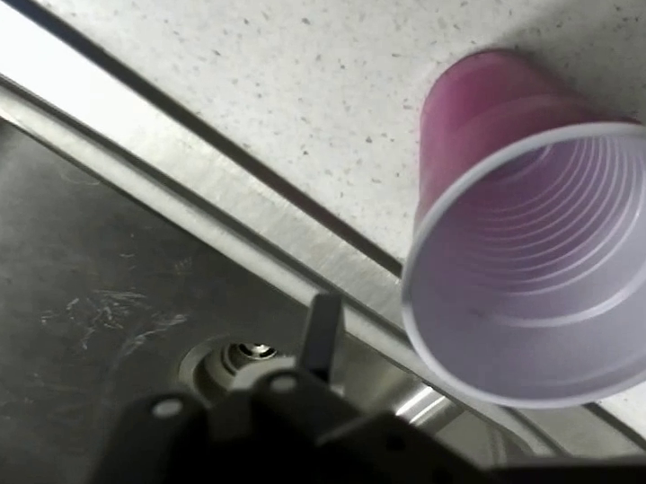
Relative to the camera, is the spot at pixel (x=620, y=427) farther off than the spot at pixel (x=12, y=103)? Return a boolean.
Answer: True
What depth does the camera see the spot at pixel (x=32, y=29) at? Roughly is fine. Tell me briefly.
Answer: About 10 inches.
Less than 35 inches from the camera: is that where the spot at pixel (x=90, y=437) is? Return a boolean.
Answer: True
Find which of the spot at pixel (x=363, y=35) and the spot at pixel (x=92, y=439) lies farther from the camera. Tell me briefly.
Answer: My answer is the spot at pixel (x=92, y=439).
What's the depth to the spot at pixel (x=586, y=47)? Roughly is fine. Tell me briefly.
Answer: Roughly 10 inches.
